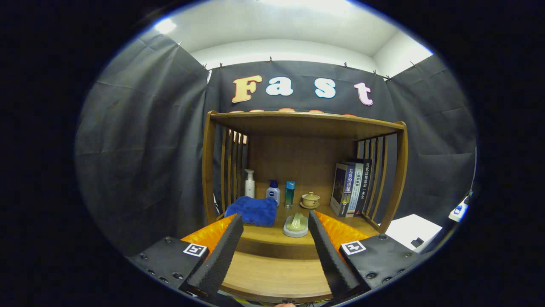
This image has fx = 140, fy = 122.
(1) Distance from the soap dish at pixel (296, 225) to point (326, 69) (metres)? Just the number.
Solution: 1.516
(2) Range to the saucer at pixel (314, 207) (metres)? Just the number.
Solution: 0.596
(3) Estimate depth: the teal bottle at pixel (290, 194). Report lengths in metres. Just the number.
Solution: 0.614
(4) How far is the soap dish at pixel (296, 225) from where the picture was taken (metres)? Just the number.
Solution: 0.379
